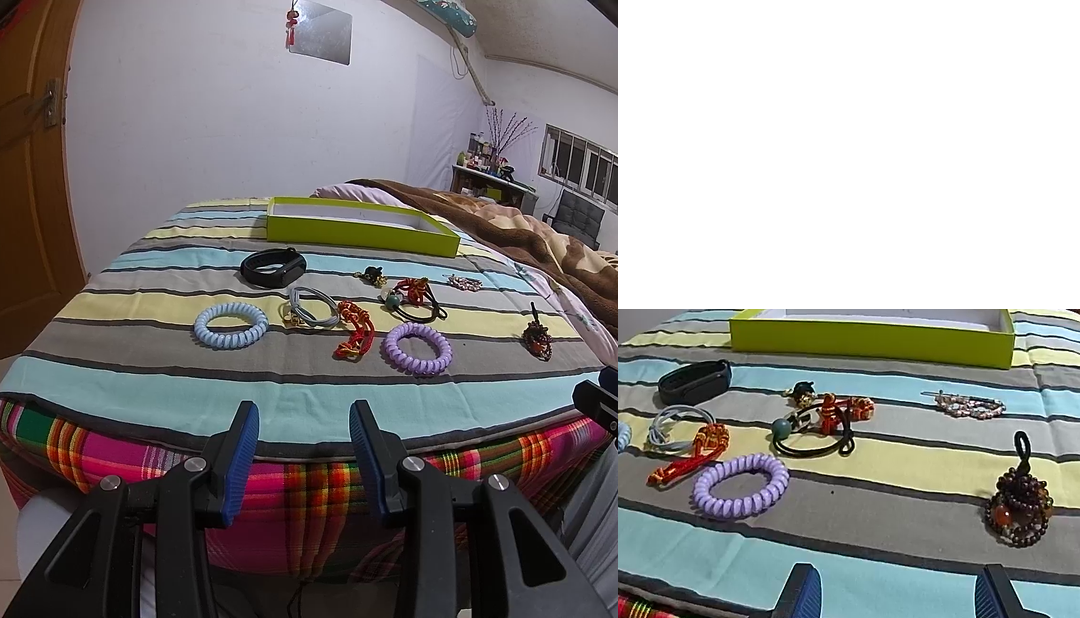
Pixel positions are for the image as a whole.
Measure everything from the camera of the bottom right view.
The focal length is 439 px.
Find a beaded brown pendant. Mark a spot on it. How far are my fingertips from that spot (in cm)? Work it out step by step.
Where the fingertips would meet: pixel (898, 587), depth ~ 12.9 cm
Beaded brown pendant: pixel (1017, 504), depth ~ 20.6 cm
Ahead = object depth - fingertip depth = 20.6 - 12.9 = 7.7 cm
Right of the fingertips ~ 5.8 cm
Down from the fingertips ~ -1.8 cm
Distance = sqrt(ahead**2 + right**2 + down**2) = sqrt(7.7**2 + 5.8**2 + (-1.8)**2) = 9.8 cm
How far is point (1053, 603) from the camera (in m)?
0.17
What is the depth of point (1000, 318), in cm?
48.2
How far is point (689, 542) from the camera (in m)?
0.19
